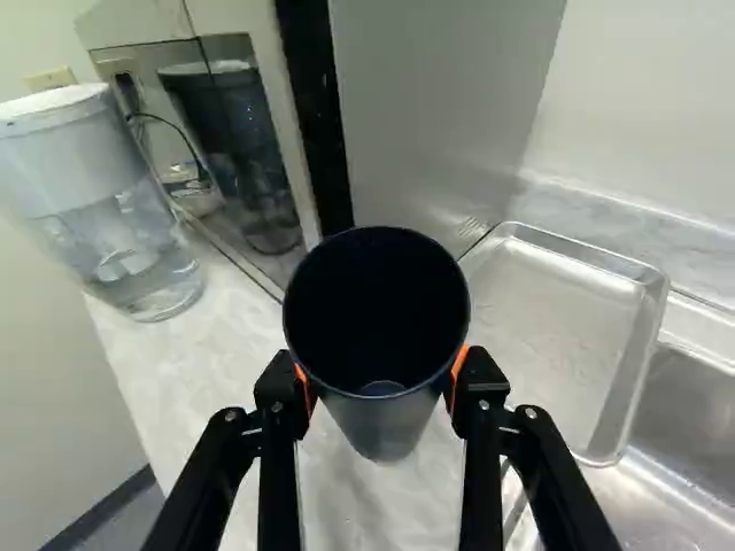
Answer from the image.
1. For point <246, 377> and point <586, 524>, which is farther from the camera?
point <246, 377>
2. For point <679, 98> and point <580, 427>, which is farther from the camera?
point <679, 98>
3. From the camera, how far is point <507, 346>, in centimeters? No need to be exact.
roughly 31 centimeters
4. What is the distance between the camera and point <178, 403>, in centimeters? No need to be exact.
roughly 29 centimeters
